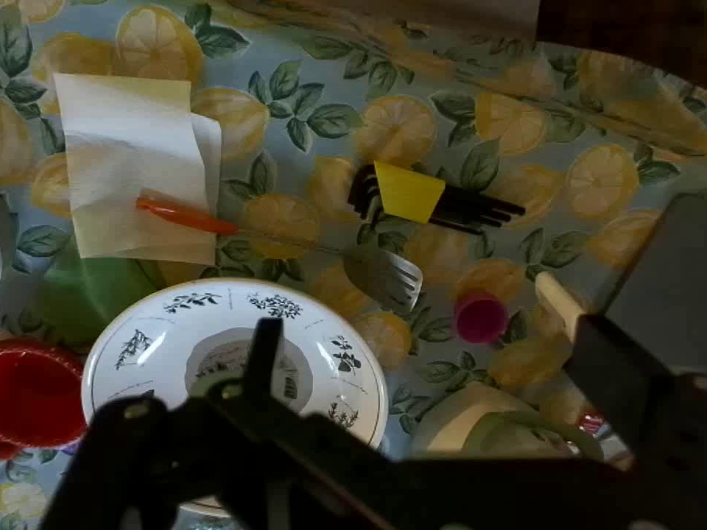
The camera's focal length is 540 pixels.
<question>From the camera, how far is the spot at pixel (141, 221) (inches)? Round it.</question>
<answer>21 in</answer>
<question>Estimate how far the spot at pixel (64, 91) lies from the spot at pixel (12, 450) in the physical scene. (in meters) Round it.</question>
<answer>0.45 m</answer>
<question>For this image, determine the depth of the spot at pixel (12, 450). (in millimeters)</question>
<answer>652 mm</answer>
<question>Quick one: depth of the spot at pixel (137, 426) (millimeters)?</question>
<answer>99 mm</answer>
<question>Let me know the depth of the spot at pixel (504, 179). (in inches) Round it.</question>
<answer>22 in</answer>
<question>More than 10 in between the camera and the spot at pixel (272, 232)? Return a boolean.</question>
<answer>True</answer>
